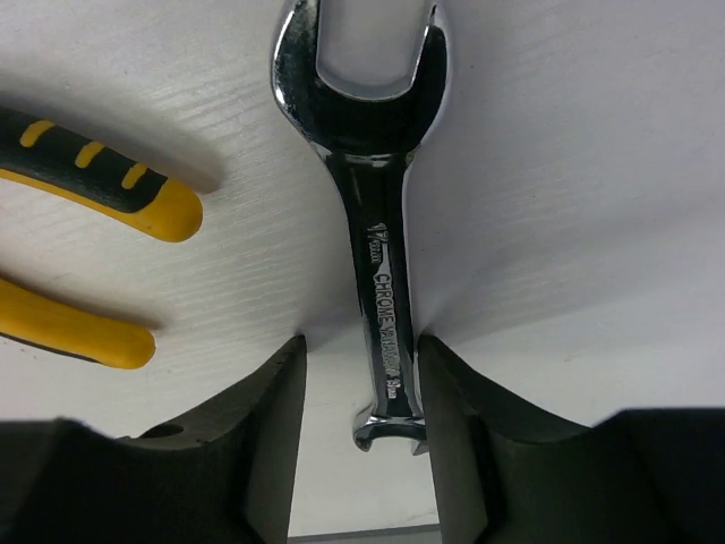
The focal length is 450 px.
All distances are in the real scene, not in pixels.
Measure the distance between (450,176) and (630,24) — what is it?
1.69 inches

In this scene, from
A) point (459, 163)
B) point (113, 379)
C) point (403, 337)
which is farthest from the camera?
point (113, 379)

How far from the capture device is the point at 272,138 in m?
0.095

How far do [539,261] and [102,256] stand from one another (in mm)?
119

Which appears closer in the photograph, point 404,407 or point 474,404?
point 474,404

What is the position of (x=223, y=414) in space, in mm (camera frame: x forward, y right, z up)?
(82, -27, -26)

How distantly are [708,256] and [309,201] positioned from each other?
0.356 feet

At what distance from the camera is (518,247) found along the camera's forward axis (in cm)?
11.8

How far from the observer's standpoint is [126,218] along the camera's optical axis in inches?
3.60

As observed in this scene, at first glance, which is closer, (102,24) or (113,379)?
(102,24)

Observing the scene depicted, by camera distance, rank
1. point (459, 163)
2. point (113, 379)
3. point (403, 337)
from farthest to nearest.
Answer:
1. point (113, 379)
2. point (403, 337)
3. point (459, 163)

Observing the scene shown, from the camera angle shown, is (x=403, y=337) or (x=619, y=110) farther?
(x=403, y=337)

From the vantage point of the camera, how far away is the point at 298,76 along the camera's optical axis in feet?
0.272

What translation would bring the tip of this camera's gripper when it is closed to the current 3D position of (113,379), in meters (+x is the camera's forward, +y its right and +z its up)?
(0.015, -0.092, -0.015)

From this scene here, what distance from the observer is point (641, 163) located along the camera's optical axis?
10.0 centimetres

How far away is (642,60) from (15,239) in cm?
15.2

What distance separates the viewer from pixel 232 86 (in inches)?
3.44

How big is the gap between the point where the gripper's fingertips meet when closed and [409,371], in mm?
19

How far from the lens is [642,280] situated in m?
0.127

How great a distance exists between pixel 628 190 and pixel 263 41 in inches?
3.46

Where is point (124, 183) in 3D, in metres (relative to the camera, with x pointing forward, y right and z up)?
(0.089, -0.049, 0.018)

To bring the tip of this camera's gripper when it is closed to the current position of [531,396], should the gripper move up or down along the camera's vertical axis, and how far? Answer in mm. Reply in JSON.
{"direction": "down", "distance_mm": 24}

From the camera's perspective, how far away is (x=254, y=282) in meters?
0.127

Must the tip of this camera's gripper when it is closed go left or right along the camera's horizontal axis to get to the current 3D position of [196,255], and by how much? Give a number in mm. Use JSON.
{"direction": "left", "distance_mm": 44}

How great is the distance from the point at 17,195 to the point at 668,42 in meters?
0.144

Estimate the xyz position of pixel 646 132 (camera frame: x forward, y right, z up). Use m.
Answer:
(0.095, 0.060, 0.031)

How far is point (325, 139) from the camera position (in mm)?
92
